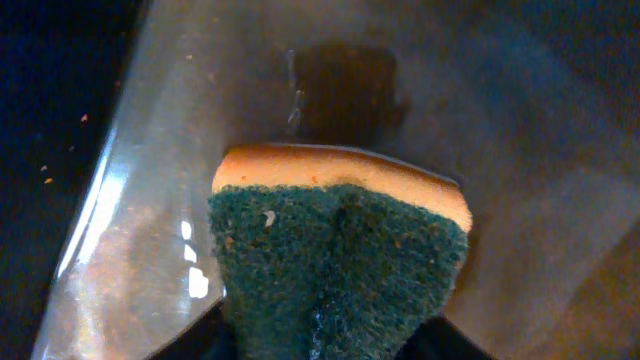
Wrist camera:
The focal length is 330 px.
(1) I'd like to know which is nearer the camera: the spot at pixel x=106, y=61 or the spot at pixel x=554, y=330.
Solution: The spot at pixel x=106, y=61
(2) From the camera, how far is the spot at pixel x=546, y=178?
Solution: 0.087 metres
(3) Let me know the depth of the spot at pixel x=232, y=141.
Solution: 0.088 metres
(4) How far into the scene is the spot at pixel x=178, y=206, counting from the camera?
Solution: 0.093 metres
